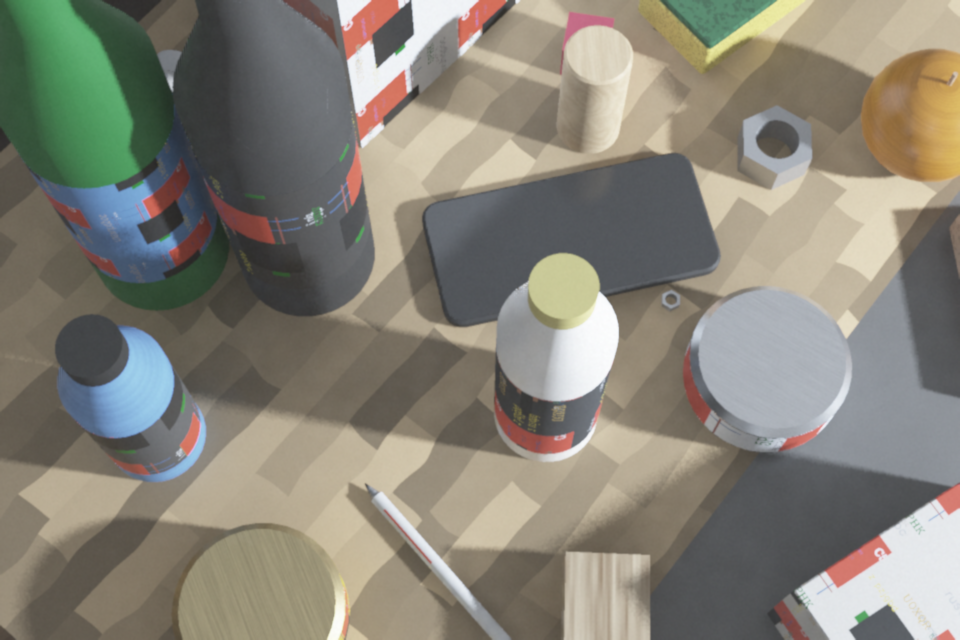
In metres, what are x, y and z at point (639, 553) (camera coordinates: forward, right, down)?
(0.715, 0.083, 0.122)

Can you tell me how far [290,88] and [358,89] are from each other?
176 millimetres

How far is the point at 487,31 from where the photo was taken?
2.727 ft

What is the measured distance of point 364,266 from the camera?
751 mm

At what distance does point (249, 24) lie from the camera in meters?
0.54

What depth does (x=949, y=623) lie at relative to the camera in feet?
2.09

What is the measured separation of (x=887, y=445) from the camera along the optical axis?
738 millimetres

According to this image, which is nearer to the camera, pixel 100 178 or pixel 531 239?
pixel 100 178

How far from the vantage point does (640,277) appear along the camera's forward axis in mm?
763

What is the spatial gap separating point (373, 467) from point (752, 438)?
7.87 inches

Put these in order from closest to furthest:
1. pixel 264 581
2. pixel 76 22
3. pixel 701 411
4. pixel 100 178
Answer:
pixel 76 22 < pixel 100 178 < pixel 264 581 < pixel 701 411

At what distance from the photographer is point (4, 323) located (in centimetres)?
76.2

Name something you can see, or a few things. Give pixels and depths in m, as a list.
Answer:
- phone (577, 215): 0.777 m
- bottle (553, 359): 0.605 m

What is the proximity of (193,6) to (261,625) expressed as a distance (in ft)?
1.27

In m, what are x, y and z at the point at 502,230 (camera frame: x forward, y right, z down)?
(0.774, 0.013, -0.050)

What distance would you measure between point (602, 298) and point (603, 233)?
154mm

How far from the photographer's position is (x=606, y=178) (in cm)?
78.6

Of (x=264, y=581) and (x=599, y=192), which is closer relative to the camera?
(x=264, y=581)
